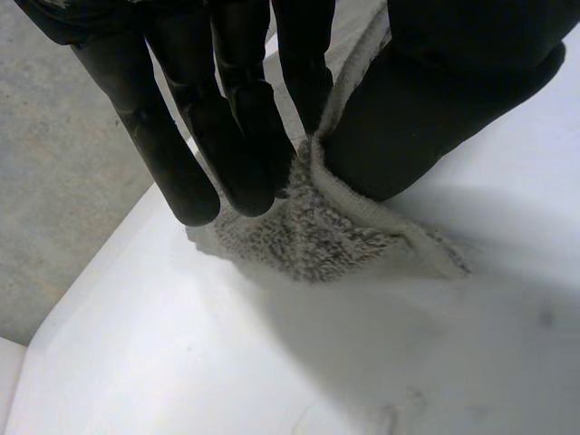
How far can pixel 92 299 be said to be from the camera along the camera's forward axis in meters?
0.46

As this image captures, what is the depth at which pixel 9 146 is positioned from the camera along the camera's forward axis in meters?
0.49

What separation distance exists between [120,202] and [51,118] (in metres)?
0.15

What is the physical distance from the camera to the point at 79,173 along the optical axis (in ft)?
1.78

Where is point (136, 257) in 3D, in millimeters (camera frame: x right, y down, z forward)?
(-198, 48, 455)

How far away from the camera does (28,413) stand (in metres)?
0.37

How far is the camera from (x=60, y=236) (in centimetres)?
54.4

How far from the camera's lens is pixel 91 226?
0.56m

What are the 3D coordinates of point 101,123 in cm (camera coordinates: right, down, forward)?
(-29.3, -15.0, 54.7)

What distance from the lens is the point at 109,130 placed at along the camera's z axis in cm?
55.4

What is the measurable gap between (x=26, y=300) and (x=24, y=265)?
0.178ft

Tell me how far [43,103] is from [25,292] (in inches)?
11.11

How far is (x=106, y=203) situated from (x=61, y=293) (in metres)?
0.16

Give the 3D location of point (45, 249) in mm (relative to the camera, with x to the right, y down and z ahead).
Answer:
(-374, 44, 537)

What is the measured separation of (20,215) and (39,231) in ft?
0.11

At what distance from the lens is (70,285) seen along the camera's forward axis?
1.837 feet

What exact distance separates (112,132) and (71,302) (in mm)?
264

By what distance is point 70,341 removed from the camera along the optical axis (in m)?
0.43
